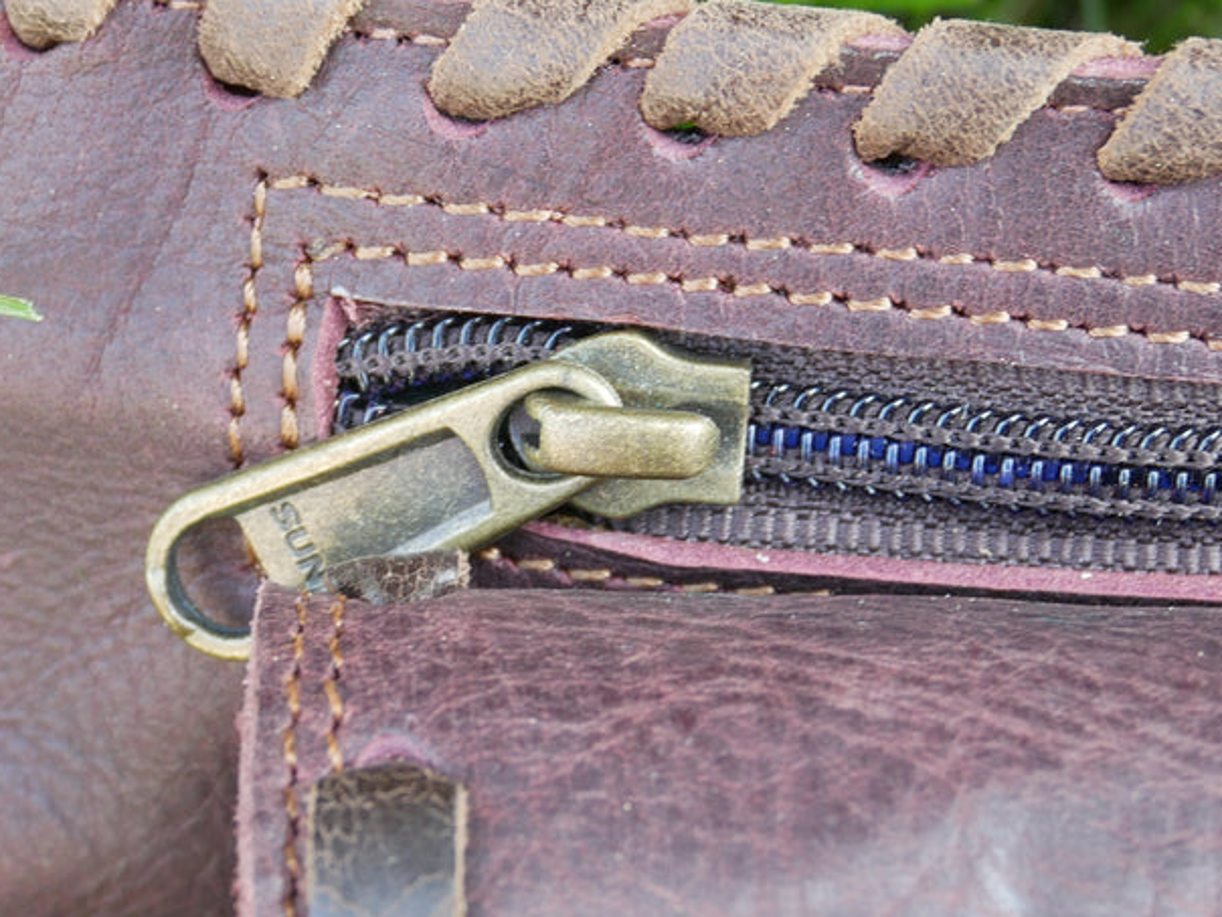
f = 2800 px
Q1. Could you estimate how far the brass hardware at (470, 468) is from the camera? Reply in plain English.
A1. Estimated at 0.204 metres.

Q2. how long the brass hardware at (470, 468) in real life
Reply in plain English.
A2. Maybe 0.045 metres.

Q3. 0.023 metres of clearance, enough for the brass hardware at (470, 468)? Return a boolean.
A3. True

